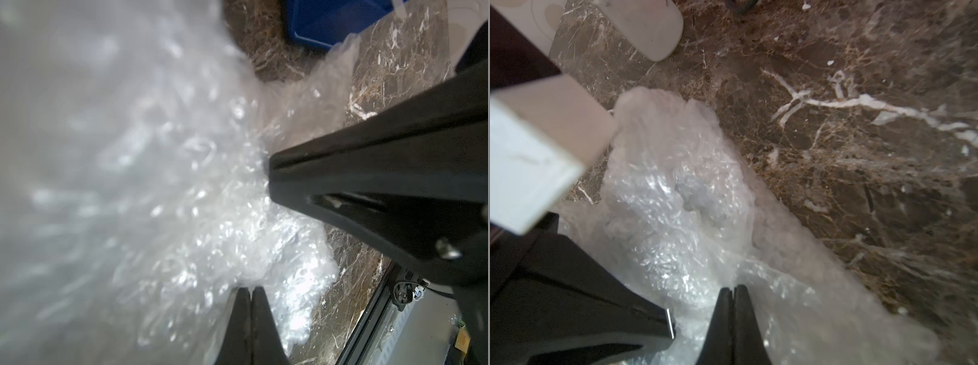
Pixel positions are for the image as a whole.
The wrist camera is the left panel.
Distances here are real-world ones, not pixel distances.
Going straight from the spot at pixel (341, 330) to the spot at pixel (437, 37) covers 0.449 m.
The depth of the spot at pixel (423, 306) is 0.395 m.
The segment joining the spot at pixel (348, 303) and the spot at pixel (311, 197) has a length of 0.231 m.
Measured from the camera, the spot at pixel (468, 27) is 0.371 m away.
